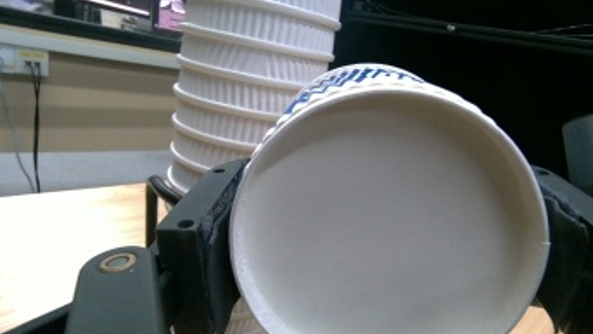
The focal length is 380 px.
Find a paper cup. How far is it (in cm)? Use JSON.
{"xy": [389, 234], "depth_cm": 8.1}
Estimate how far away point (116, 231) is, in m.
0.368
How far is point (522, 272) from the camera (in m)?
0.081
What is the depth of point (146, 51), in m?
1.402
